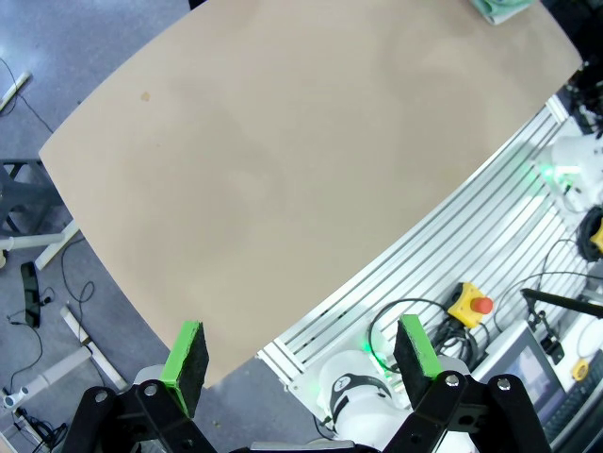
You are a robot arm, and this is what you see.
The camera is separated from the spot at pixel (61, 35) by 138 cm.
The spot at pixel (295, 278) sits 58 cm from the camera.
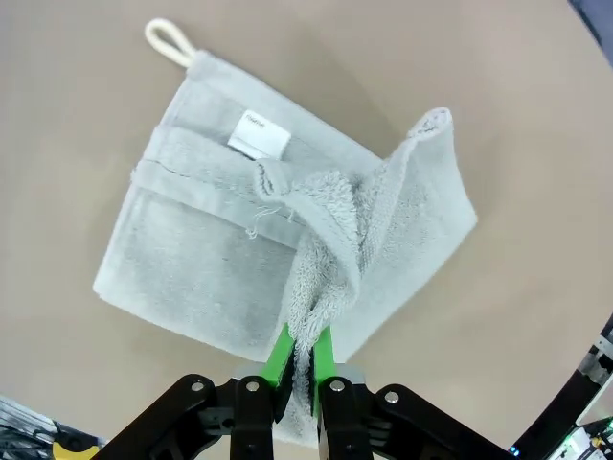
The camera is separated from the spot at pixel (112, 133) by 18 cm.
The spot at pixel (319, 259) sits 14 cm from the camera.
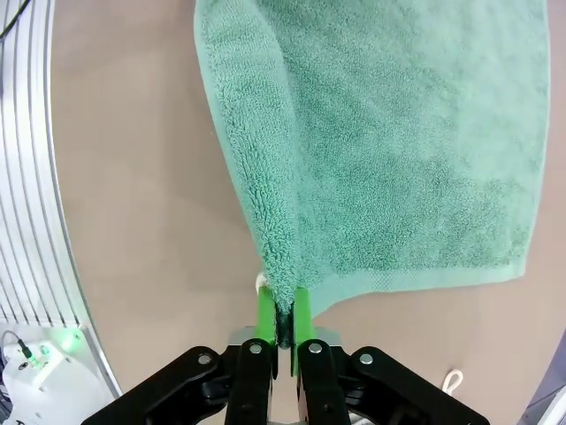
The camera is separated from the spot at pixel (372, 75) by 19 cm.
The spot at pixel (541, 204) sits 26 cm from the camera.
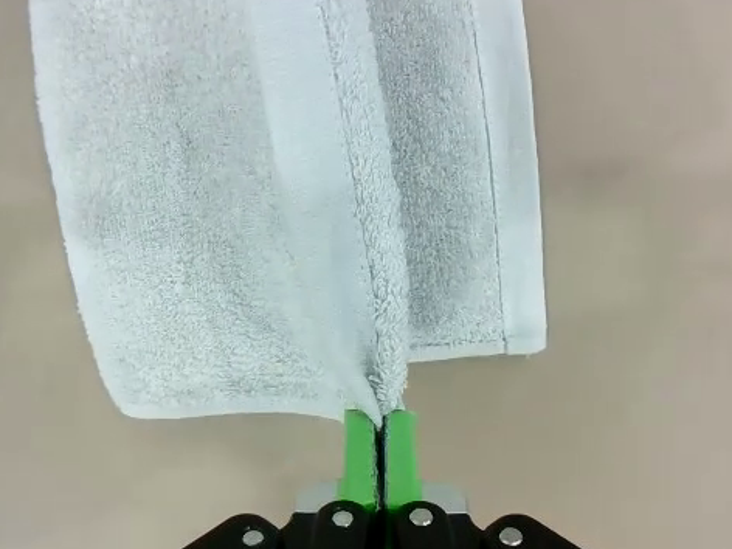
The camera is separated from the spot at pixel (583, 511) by 23 cm.
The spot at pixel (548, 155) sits 18 cm from the camera.
